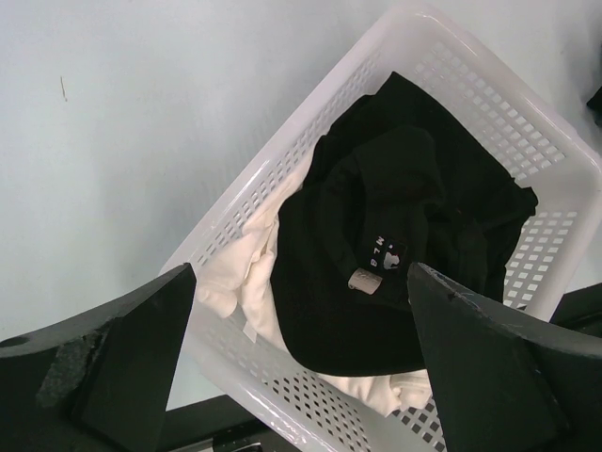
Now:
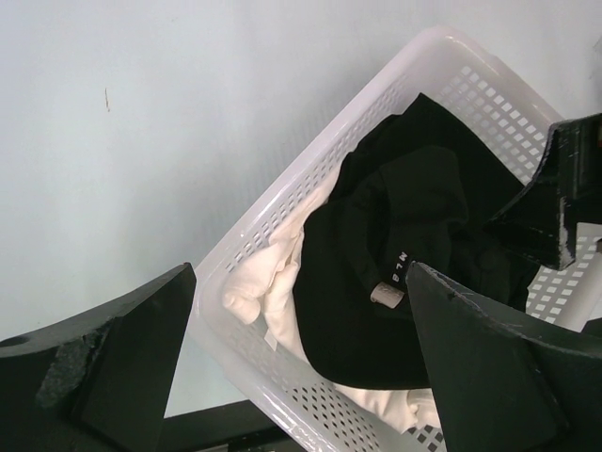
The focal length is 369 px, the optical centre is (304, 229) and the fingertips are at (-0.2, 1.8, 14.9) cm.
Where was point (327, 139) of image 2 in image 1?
[298, 123]
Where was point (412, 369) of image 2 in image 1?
[394, 354]
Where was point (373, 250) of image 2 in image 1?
[350, 236]
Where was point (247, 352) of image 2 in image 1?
[225, 346]
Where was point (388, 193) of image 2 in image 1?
[363, 176]
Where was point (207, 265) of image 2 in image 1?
[178, 258]
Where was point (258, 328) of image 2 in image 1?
[236, 320]
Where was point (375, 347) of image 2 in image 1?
[356, 334]
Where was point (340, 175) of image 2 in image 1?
[313, 160]
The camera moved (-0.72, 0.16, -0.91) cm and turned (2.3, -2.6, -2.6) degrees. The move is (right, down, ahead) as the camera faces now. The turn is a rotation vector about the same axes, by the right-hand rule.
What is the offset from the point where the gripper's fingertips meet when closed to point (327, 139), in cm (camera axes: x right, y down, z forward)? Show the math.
Same point in image 1: (298, 123)
Lens distortion: small
Corrected for the turn = (298, 123) rotated by (-2.3, 2.6, 2.6) degrees = (319, 139)
Shift in x = 319 - 327 = -8 px, too small to triangulate
Depth ≈ 29.7 cm
Right of the camera = (x - centre x) × depth / focal length = (327 - 304) × 29.7 / 369 = 1.9 cm
Down from the camera = (y - centre y) × depth / focal length = (139 - 229) × 29.7 / 369 = -7.2 cm
Offset = (right, down, depth) - fingertips = (1.9, -7.2, 29.7) - (-0.2, 1.8, 14.9) = (2.1, -9.0, 14.8) cm
Between the fingers? no
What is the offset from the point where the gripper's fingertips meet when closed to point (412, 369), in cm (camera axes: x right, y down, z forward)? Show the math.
Same point in image 1: (394, 354)
Lens distortion: small
Corrected for the turn = (394, 354) rotated by (-2.3, 2.6, 2.6) degrees = (407, 377)
Shift in y = 377 - 369 = 8 px, too small to triangulate
Depth ≈ 27.7 cm
Right of the camera = (x - centre x) × depth / focal length = (412 - 304) × 27.7 / 369 = 8.1 cm
Down from the camera = (y - centre y) × depth / focal length = (369 - 229) × 27.7 / 369 = 10.5 cm
Offset = (right, down, depth) - fingertips = (8.1, 10.5, 27.7) - (-0.2, 1.8, 14.9) = (8.3, 8.7, 12.8) cm
Between the fingers? no
